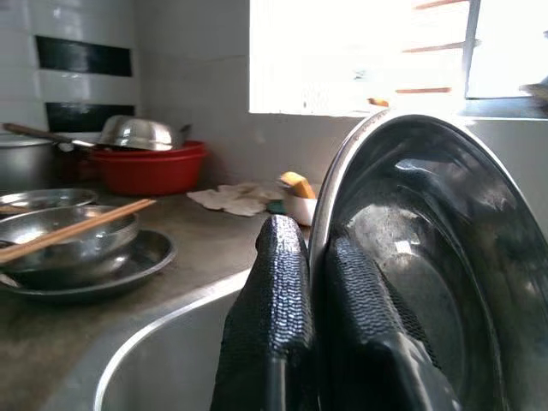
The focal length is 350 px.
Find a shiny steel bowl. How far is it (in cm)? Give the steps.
Pixel: (128, 132)
Endpoints: (104, 128), (183, 139)
Apparent size = √((183 - 104)² + (139 - 128)²) = 80 px
Real size ≈ 18.3 cm
Depth = focal length · real size / apparent size = 350 · 18.3 / 80 = 80.1 cm
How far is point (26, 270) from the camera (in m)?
0.325
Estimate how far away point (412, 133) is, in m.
0.141
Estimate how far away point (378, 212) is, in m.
0.158
